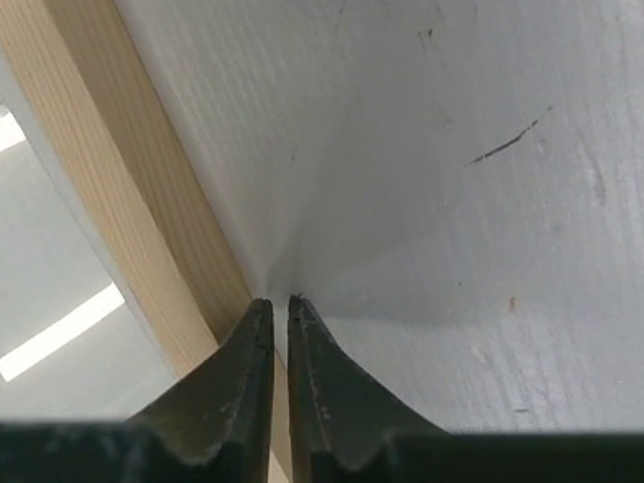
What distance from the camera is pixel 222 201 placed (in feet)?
0.471

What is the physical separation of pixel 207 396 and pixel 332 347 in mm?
29

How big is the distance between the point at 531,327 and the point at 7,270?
5.59 inches

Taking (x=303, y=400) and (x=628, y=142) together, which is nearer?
(x=303, y=400)

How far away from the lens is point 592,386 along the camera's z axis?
143mm

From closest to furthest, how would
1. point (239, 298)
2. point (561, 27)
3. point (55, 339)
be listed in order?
1. point (561, 27)
2. point (239, 298)
3. point (55, 339)

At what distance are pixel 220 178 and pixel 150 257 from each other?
0.023 m

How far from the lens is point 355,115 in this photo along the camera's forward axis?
0.126 meters

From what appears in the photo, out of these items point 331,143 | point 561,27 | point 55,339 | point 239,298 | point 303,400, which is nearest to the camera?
point 303,400

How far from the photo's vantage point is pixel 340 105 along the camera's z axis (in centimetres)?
12.5

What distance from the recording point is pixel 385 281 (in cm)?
14.3

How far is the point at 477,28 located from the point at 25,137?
10.9cm

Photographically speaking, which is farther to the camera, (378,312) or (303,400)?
(378,312)

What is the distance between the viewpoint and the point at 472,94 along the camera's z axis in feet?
0.387

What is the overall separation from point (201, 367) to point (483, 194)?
0.211 feet

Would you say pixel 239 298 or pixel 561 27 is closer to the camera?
pixel 561 27

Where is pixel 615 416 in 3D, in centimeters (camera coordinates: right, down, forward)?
(6.5, 3.9, 14.6)

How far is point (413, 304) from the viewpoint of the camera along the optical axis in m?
0.144

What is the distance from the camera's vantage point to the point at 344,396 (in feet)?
0.290

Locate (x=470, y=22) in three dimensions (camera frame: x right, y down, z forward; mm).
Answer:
(26, -38, 112)

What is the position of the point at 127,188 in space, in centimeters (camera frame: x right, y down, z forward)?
(-3.9, -1.1, 12.6)

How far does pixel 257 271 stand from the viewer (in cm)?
15.1

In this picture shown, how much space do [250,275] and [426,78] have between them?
0.062m
